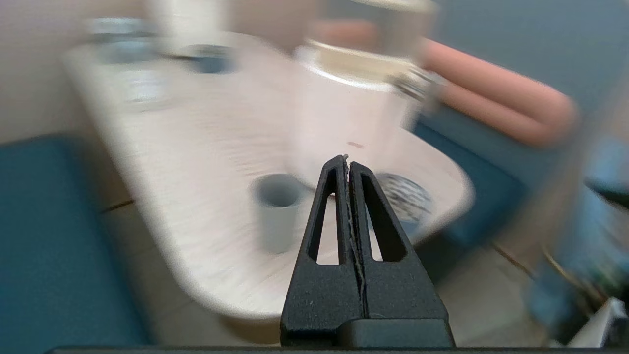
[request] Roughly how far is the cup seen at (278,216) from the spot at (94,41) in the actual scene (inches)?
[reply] 43.6
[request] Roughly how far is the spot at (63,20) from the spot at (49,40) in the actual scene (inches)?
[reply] 3.1
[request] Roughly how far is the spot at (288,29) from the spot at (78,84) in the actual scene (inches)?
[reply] 34.8
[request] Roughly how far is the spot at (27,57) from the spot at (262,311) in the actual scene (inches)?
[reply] 46.2
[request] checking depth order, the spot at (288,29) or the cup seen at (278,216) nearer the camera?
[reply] cup seen at (278,216)
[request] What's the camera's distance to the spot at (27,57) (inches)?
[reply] 40.2
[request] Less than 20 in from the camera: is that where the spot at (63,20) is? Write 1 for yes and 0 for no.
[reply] 0
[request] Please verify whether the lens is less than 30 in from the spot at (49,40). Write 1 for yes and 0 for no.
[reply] 0
